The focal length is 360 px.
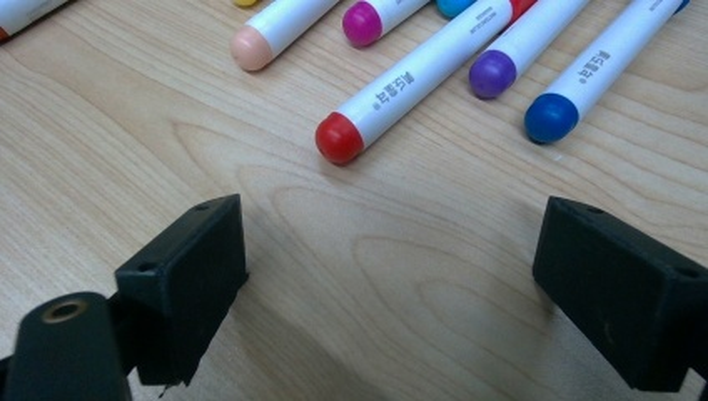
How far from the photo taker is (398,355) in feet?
0.299

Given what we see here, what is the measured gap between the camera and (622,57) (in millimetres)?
121

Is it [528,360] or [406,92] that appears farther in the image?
[406,92]

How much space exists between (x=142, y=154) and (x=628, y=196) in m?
0.156

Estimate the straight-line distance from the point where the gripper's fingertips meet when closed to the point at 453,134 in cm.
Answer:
3.9

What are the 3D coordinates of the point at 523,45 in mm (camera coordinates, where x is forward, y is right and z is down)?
(123, 58, -53)

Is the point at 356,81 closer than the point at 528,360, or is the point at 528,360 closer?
the point at 528,360

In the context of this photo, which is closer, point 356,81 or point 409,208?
point 409,208

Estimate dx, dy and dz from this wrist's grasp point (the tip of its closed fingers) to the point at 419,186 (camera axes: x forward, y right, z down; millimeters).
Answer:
(1, 12, -11)

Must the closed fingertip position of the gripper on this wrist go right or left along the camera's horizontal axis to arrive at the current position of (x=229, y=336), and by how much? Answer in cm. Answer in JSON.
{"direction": "left", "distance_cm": 4.1}

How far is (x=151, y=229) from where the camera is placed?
0.107 m

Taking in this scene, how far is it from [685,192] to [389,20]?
11.3 cm

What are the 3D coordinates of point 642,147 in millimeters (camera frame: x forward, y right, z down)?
(120, 96, -17)

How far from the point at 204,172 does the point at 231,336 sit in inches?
2.05

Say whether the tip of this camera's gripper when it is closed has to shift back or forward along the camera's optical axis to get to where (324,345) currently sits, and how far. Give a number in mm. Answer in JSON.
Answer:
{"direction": "back", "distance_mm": 20}

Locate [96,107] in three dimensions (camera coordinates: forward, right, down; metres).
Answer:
(0.129, -0.092, -0.033)

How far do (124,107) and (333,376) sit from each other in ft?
0.379

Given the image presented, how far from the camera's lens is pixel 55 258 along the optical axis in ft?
0.338

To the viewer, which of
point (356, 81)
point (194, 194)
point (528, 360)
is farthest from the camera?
point (356, 81)

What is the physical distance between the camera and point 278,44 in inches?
5.17

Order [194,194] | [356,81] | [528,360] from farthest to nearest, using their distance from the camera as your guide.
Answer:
[356,81], [194,194], [528,360]

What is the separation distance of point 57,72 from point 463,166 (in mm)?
154

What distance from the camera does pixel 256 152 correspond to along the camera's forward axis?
12.0cm

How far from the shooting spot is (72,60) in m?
0.140

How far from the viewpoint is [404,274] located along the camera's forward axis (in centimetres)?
10.1

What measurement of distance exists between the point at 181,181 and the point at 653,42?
0.185m

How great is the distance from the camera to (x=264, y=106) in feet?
0.423
